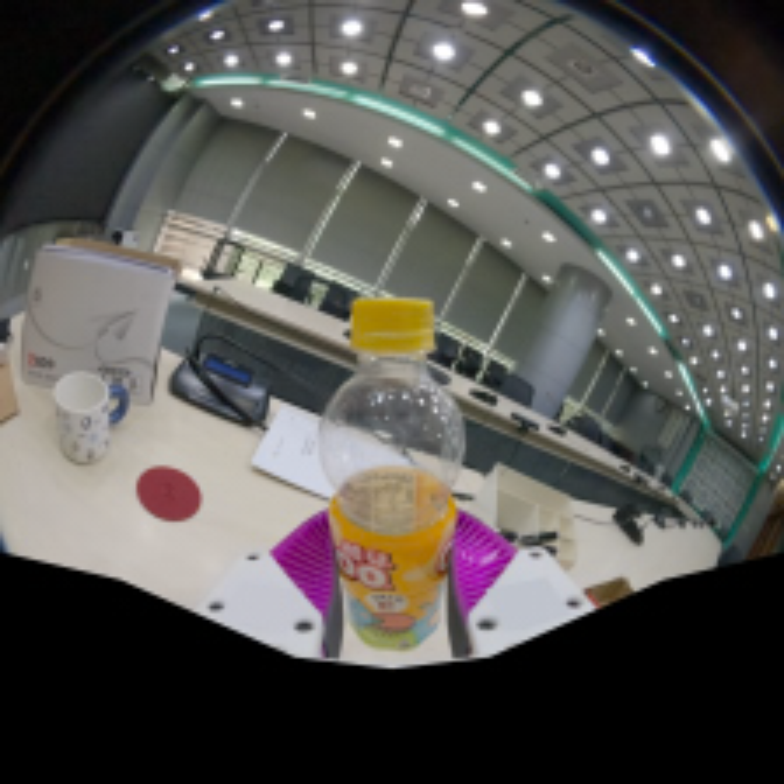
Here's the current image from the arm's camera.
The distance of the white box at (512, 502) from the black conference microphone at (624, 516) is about 88.4 cm.
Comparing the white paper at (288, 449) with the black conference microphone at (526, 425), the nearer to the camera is the white paper.
